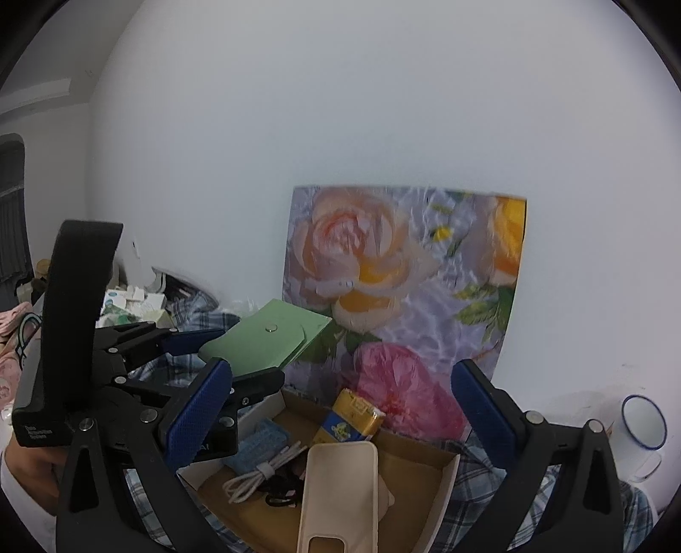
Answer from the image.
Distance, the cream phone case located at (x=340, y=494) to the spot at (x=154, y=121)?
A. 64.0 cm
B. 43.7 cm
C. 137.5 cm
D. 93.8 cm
D. 93.8 cm
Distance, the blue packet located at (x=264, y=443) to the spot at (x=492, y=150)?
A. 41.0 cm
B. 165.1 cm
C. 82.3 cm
A. 41.0 cm
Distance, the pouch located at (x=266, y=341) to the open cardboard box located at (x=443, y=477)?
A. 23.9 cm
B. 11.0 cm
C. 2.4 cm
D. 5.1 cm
A. 23.9 cm
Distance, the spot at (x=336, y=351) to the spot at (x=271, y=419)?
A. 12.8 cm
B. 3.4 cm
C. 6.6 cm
A. 12.8 cm
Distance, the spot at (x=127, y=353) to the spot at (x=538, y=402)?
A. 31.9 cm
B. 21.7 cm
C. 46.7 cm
C. 46.7 cm
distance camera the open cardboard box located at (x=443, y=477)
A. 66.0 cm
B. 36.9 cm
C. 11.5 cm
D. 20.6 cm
D. 20.6 cm
